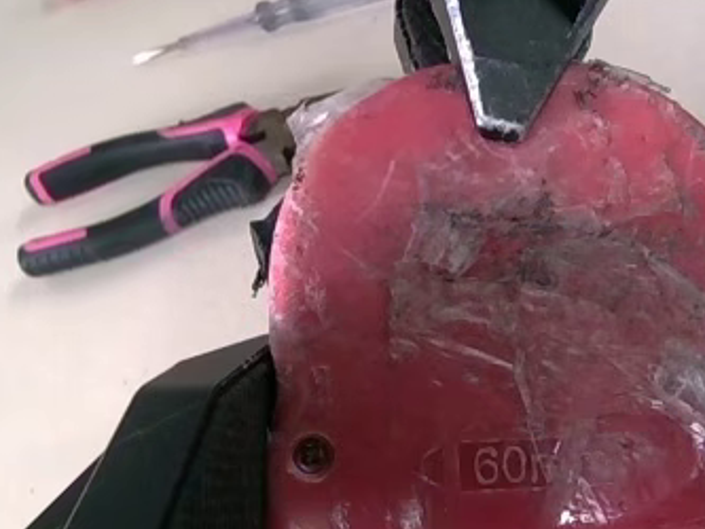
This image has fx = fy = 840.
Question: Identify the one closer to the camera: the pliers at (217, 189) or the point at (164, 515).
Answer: point at (164, 515)

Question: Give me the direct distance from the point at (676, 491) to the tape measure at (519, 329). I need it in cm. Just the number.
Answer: 2.4

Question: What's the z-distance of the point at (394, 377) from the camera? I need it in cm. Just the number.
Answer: 9.0

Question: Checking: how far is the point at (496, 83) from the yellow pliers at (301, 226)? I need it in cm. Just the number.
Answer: Yellow pliers not visible.

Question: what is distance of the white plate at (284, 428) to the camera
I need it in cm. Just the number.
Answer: No white plate visible.

